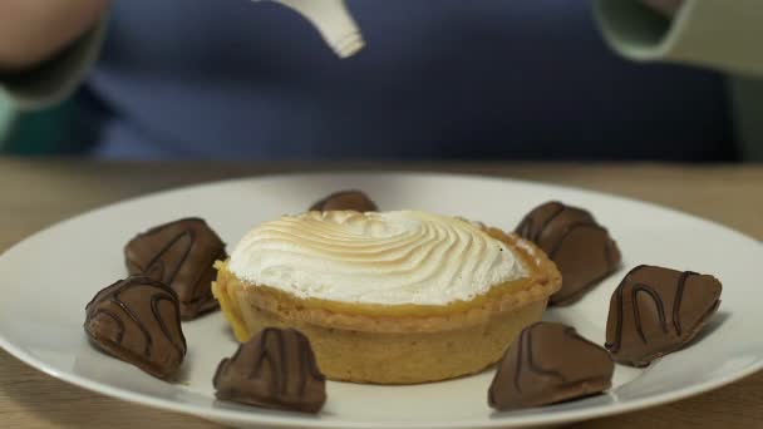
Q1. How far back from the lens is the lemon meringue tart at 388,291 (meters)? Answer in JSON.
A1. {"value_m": 0.419}

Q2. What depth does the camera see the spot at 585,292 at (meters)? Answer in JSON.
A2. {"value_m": 0.482}

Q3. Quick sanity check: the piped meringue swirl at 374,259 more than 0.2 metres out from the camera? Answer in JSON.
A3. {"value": true}

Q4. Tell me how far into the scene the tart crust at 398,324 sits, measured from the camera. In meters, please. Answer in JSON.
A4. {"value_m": 0.416}

